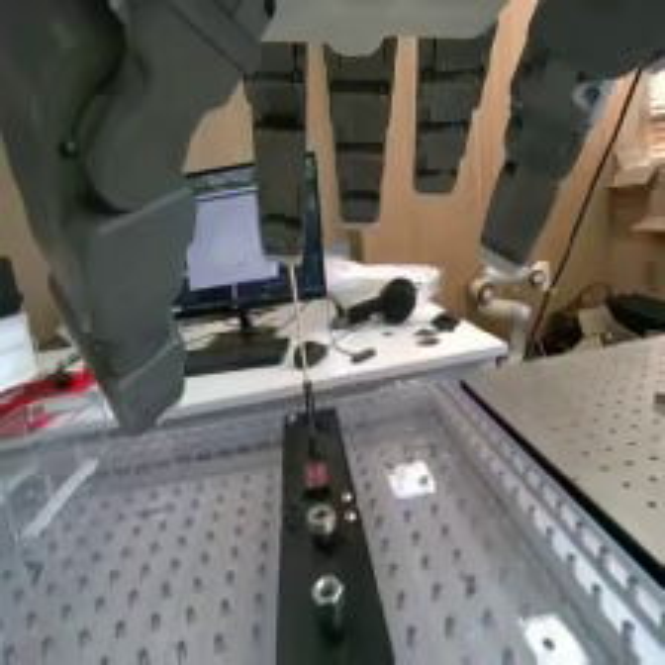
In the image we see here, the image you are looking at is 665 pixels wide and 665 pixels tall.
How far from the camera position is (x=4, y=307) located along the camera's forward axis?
4.115 ft

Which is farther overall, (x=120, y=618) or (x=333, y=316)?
(x=333, y=316)

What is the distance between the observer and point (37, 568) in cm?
35.5

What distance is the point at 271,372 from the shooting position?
0.97 meters

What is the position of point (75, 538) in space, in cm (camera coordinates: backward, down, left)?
(-38.6, 15.0, 25.0)

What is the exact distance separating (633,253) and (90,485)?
3.42 metres

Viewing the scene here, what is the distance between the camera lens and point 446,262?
2.82 m

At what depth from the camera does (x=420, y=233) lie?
2774mm

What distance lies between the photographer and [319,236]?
3.909 ft

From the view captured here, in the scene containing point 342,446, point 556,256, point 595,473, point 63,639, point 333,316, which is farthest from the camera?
point 556,256

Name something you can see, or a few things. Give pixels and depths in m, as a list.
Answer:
- bar [304,562]: 0.307 m

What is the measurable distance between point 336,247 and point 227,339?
173.8cm

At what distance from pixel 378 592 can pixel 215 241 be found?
1.06 metres

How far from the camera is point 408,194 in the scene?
2.74 meters

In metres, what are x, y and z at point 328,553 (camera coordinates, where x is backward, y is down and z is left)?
(-0.311, 0.129, 0.007)

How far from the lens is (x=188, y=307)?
121.6 cm

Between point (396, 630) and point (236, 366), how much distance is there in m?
0.83

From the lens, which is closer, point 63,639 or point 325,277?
point 63,639
